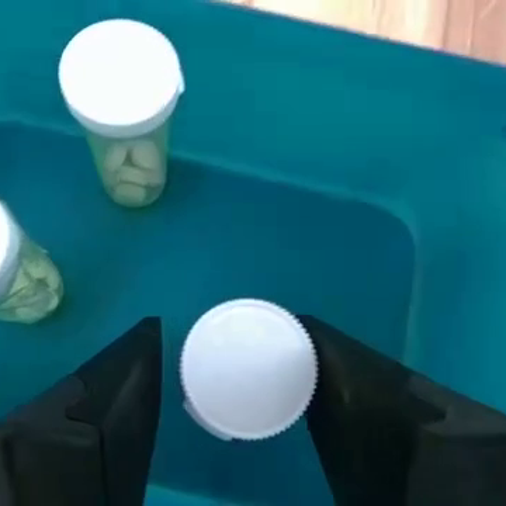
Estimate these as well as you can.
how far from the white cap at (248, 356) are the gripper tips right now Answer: About 2.4 cm straight-line.
